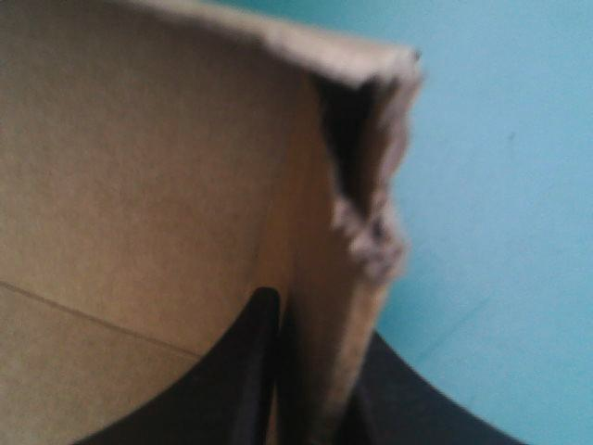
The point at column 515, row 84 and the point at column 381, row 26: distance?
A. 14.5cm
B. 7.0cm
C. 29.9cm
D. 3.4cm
B
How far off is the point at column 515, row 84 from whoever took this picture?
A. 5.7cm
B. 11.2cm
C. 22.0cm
C
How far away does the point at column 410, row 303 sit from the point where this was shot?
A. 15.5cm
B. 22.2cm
B
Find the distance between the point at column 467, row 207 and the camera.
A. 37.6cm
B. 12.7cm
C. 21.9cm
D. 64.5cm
C
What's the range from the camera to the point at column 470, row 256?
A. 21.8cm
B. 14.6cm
A
